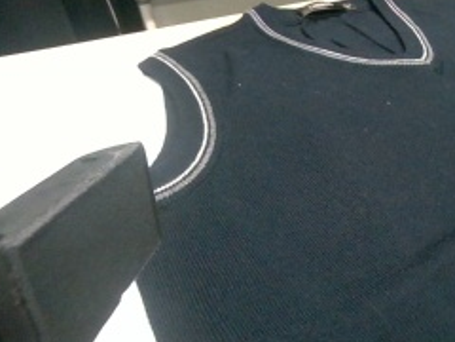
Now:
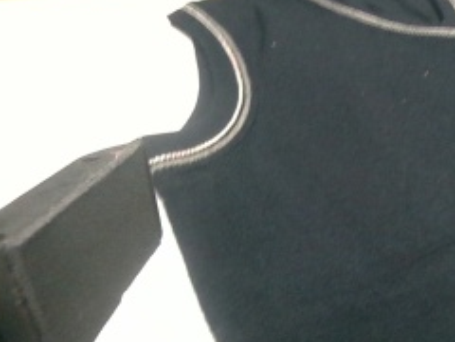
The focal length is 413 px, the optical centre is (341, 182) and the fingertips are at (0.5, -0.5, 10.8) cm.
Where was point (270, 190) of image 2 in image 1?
[230, 225]
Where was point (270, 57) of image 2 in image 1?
[236, 97]
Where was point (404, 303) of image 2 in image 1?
[362, 329]
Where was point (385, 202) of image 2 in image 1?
[345, 229]
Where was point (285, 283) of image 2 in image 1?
[240, 316]
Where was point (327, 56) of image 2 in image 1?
[291, 92]
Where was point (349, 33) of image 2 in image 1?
[314, 69]
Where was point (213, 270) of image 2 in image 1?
[170, 308]
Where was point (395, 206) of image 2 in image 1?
[354, 232]
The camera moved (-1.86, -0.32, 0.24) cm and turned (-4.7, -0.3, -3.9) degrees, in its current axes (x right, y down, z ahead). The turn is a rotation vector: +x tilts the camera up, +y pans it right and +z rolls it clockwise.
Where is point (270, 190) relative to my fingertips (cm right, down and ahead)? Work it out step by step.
Same point in image 1: (230, 225)
Lens distortion: small
Corrected for the turn = (230, 225) rotated by (4.7, 0.3, 3.9) degrees = (231, 183)
Shift in x = 231 - 270 = -39 px
Pixels from centre = 231 - 341 = -110 px
Depth = (focal length · move right - pixels from centre · move ahead) / shift = (413 · (-1.86) - (-110) · 0.24) / (-39) = (-768.18 - (-26.4)) / (-39) = -741.78 / (-39) = 19.0 cm
Right of the camera = (x - centre x) · depth / focal length = (270 - 341) · 19.0 / 413 = -3.3 cm
Down from the camera = (y - centre y) · depth / focal length = (190 - 182) · 19.0 / 413 = 0.4 cm
Offset = (right, down, depth) - fingertips = (-3.3, 0.4, 19.0) - (0.5, -0.5, 10.8) = (-3.8, 0.9, 8.2) cm
Would closing now pinch that exact spot? no
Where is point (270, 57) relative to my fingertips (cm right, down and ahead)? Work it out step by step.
Same point in image 1: (236, 97)
Lens distortion: small
Corrected for the turn = (236, 97) rotated by (4.7, 0.3, 3.9) degrees = (243, 54)
Shift in x = 243 - 270 = -27 px
Pixels from centre = 243 - 341 = -98 px
Depth = (focal length · move right - pixels from centre · move ahead) / shift = (413 · (-1.86) - (-98) · 0.24) / (-27) = (-768.18 - (-23.52)) / (-27) = -744.66 / (-27) = 27.6 cm
Right of the camera = (x - centre x) · depth / focal length = (270 - 341) · 27.6 / 413 = -4.7 cm
Down from the camera = (y - centre y) · depth / focal length = (57 - 182) · 27.6 / 413 = -8.4 cm
Offset = (right, down, depth) - fingertips = (-4.7, -8.4, 27.6) - (0.5, -0.5, 10.8) = (-5.2, -7.9, 16.8) cm
Would closing now pinch that exact spot? no
